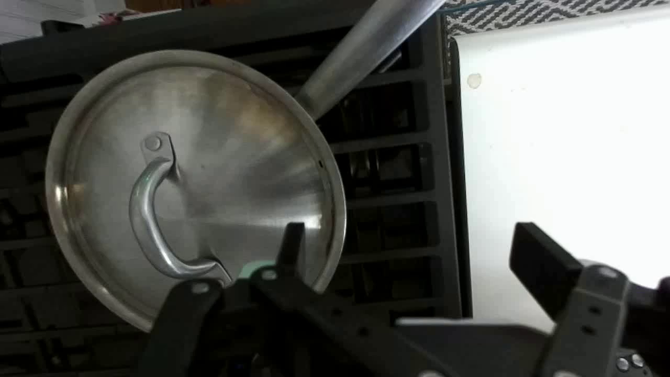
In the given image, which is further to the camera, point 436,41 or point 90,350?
point 90,350

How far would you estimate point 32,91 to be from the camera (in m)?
0.36

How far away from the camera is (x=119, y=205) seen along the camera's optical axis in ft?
0.80

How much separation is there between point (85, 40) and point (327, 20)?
20.9 cm

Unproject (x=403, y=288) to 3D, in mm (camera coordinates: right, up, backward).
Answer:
(67, -99, -392)

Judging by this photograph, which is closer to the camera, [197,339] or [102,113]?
[197,339]

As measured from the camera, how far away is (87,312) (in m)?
0.42

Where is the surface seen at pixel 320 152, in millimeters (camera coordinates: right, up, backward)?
(-10, 23, -226)

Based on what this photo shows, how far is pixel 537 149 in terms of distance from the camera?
0.35 m

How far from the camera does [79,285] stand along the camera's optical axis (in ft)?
1.32

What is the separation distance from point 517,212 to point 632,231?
4.26 inches

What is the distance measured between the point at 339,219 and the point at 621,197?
0.952ft

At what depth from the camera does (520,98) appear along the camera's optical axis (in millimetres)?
343

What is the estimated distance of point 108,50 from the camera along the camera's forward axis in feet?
1.07

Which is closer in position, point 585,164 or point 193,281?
point 193,281

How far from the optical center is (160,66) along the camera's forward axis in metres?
0.23

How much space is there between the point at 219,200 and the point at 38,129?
270 millimetres

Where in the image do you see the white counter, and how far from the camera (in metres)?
(549, 131), 0.348 metres
